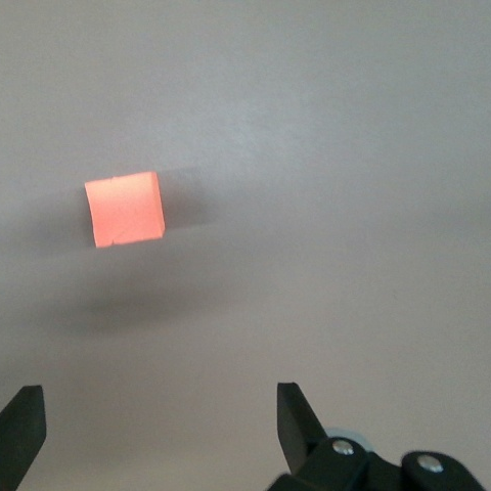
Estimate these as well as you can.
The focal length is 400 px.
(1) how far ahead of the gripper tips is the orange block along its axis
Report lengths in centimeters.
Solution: 21.5
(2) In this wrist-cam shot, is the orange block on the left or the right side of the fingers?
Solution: left
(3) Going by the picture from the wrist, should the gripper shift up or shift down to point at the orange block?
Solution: up
